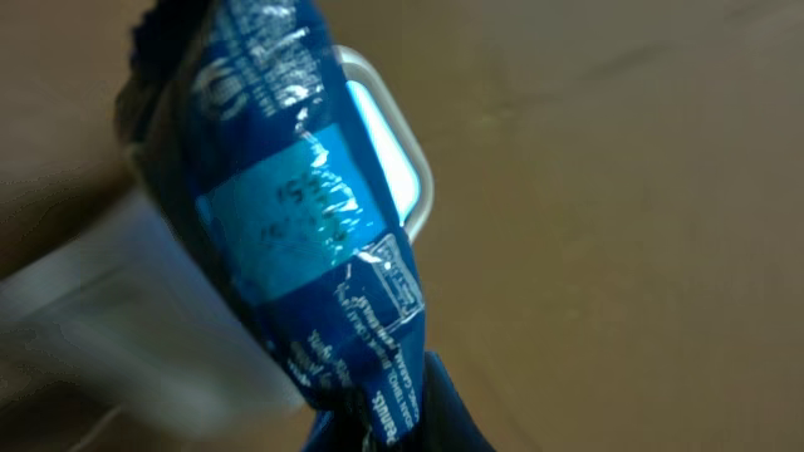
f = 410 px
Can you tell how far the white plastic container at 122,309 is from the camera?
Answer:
roughly 13.3 centimeters
